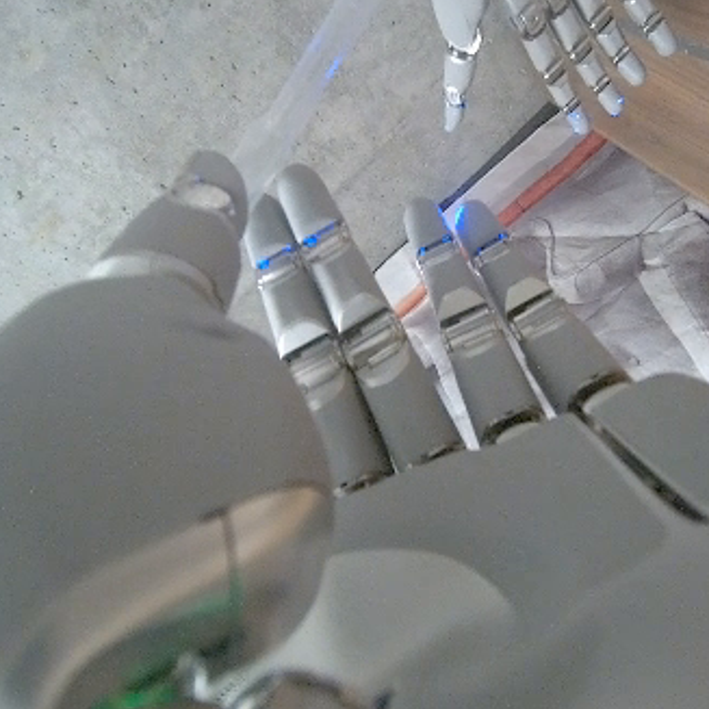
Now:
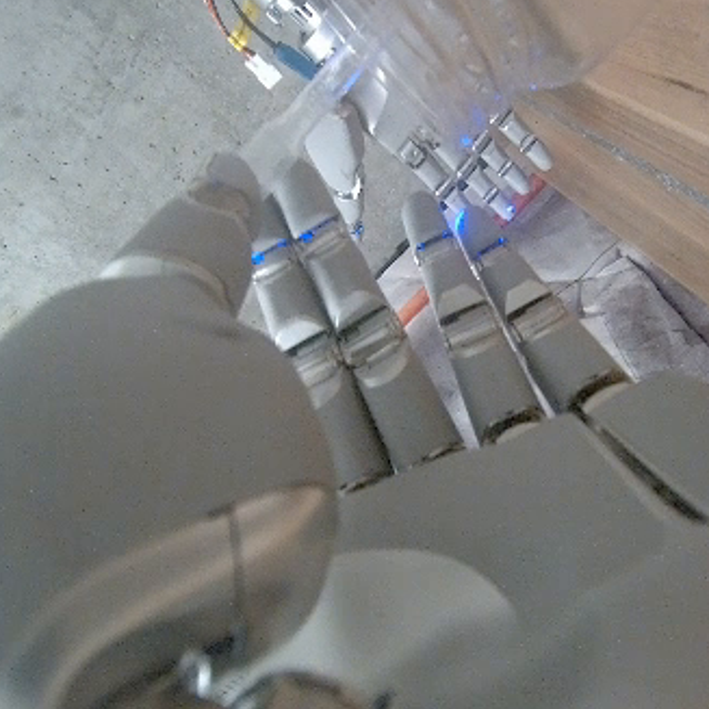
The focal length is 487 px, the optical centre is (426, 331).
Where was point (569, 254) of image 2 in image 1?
[630, 209]
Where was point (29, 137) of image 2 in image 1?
[92, 31]
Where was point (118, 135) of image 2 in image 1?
[180, 42]
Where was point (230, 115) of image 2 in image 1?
[294, 37]
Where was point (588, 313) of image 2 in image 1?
[650, 265]
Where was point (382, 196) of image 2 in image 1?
[433, 145]
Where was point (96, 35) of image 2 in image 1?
out of view
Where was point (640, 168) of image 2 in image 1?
out of view
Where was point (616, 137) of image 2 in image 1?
out of view
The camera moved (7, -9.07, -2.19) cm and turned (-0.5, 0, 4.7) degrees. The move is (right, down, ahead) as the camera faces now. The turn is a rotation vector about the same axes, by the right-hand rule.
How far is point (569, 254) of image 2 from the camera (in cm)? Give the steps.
Match in image 1: (630, 209)
Lens distortion: small, but non-square pixels can throw off triangulation
Depth ~ 75.3 cm
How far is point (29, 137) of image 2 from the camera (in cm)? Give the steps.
Match in image 1: (92, 31)
Lens distortion: small, but non-square pixels can throw off triangulation
Depth ~ 66.5 cm
